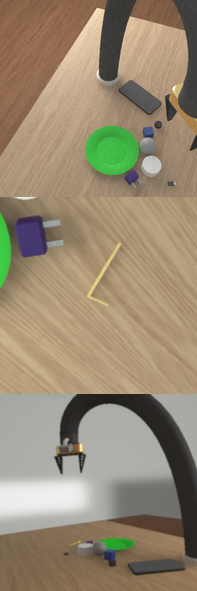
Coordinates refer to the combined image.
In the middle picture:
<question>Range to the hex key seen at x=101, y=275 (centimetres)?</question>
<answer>~42.8 cm</answer>
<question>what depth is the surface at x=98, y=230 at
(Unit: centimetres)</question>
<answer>~40.7 cm</answer>
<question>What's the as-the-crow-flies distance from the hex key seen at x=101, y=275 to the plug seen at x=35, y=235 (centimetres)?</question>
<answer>~9.3 cm</answer>
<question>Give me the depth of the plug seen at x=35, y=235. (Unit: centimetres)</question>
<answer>~37.7 cm</answer>
